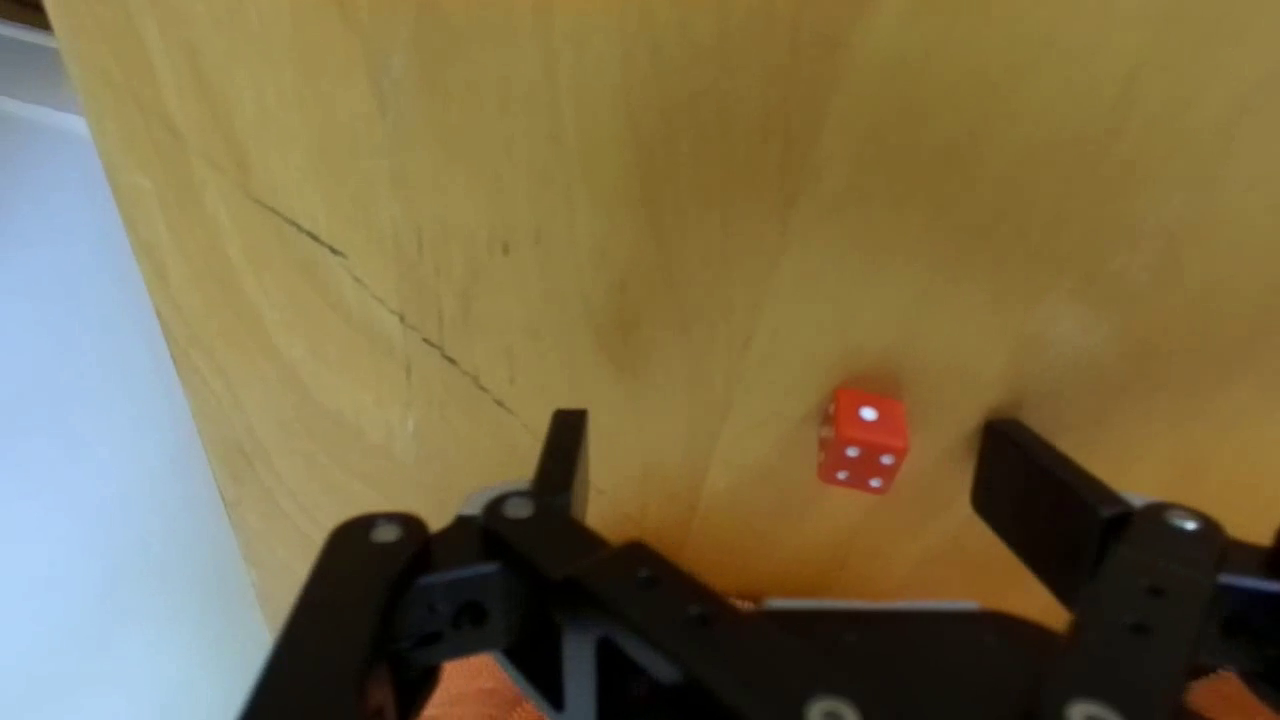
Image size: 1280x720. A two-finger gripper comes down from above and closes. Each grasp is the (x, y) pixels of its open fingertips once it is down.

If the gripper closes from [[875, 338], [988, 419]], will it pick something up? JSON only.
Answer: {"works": false, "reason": "misses"}

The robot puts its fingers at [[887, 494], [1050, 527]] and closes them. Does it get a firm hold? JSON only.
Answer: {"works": false, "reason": "misses"}

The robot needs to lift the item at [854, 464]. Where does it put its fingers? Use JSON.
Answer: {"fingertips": [[773, 414], [945, 443]]}

